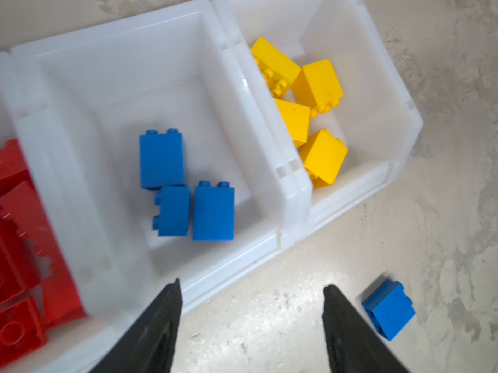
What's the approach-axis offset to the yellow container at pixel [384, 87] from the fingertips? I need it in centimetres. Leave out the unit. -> 13.9
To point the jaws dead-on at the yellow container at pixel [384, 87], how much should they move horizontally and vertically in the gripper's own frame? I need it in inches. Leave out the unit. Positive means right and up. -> [+4.3, +2.1]
